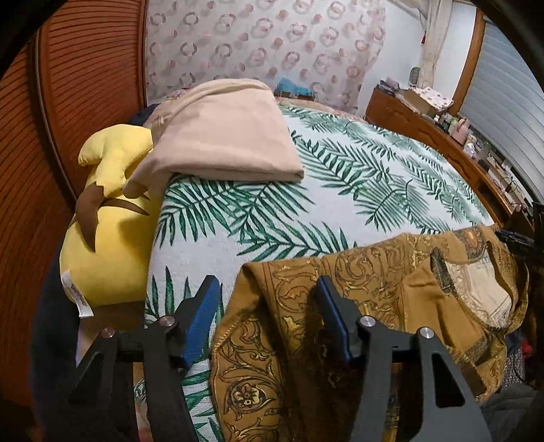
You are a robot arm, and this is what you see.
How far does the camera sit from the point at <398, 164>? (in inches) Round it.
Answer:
The camera is 12 in from the point at <398, 164>.
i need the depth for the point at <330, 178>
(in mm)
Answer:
Approximately 224 mm.
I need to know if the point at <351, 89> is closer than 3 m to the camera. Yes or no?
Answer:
yes
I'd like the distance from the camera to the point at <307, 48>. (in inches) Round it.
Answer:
It's 57 in away.
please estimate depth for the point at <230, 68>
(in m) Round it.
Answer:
It's about 1.52 m away.
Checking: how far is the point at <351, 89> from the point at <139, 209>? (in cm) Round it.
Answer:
About 222 cm, straight-line.
